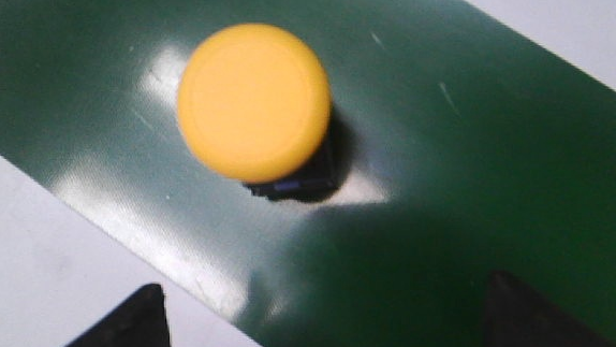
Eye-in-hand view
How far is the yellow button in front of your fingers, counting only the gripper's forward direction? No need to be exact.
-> 3 cm
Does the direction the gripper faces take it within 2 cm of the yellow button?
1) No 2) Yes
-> 1) No
